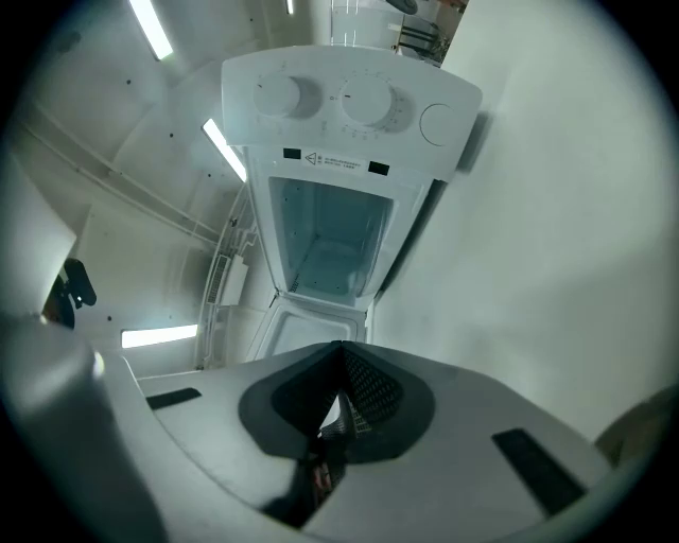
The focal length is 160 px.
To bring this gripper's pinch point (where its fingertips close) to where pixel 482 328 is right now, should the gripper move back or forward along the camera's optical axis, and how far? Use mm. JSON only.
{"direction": "back", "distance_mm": 19}

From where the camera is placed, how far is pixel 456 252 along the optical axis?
0.443ft

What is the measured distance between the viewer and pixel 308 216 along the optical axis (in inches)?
18.83

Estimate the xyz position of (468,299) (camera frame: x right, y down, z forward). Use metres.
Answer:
(0.102, 0.025, 0.109)

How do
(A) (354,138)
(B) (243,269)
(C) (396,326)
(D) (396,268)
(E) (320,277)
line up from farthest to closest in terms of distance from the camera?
(B) (243,269)
(E) (320,277)
(D) (396,268)
(C) (396,326)
(A) (354,138)

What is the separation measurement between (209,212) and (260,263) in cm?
145.7

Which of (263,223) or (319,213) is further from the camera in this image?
(319,213)

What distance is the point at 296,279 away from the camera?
0.431 metres

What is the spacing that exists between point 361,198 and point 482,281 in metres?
0.419

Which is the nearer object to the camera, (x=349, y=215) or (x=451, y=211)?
(x=451, y=211)

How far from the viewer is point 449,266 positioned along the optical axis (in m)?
0.143

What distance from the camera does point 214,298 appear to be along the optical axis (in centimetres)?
262.4

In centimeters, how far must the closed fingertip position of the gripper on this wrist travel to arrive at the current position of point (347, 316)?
28.6

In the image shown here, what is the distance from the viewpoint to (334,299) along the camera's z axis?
405 mm

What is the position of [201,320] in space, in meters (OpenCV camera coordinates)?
(-2.692, 1.005, 2.408)

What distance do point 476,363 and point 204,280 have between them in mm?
3760

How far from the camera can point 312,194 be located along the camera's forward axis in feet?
1.451

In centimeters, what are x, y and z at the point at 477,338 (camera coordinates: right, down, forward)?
(9.7, 5.0, 8.8)

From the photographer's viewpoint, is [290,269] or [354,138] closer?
[354,138]

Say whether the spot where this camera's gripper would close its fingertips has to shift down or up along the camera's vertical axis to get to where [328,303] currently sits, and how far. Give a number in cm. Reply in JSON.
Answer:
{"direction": "down", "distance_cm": 3.7}

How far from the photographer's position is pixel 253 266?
128.51 inches

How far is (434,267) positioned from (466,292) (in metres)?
0.061

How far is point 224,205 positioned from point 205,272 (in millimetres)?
1388

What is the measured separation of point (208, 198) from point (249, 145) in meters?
3.377

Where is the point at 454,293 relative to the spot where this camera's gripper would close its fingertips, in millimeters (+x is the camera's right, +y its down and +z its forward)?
(109, -30, 21)

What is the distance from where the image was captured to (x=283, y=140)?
126mm

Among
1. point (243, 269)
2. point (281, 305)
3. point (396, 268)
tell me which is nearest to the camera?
point (396, 268)
